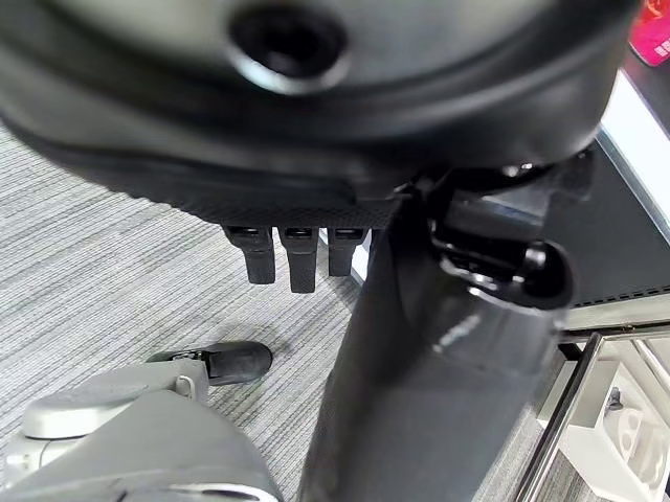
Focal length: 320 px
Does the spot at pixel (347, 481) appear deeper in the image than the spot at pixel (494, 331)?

Yes

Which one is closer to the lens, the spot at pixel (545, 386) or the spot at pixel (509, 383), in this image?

spot at pixel (509, 383)

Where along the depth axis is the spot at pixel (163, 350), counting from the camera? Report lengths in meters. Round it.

0.56

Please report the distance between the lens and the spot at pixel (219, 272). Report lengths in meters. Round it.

0.61

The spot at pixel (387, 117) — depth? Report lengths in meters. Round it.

0.06

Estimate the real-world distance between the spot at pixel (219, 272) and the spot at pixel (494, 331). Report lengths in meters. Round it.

0.62

